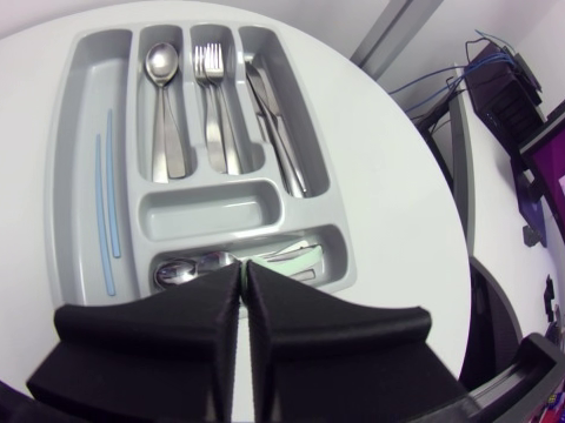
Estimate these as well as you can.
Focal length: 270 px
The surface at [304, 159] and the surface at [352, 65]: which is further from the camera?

That's the surface at [352, 65].

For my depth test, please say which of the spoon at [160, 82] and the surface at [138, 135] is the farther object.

That's the spoon at [160, 82].

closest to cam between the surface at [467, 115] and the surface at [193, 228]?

The surface at [193, 228] is nearer the lens.

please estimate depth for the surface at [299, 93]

29.6 cm, roughly.

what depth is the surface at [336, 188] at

Looks like 27.4 cm.

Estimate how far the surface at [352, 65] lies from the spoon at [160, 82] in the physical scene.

I'd say 35.6 cm.

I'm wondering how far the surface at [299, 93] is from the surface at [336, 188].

12.2 cm

